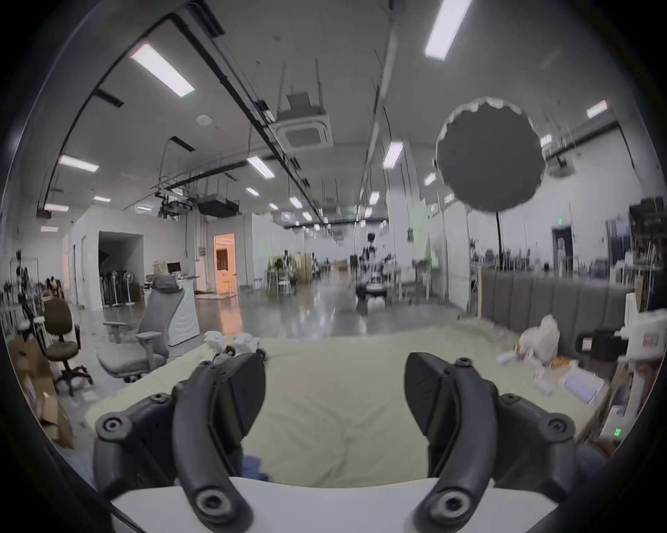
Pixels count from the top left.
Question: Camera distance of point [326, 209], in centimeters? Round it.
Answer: 847cm.

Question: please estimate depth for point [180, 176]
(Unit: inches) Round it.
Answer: 232in.

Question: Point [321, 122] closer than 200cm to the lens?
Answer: No.

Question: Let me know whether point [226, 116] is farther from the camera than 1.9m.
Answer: Yes.

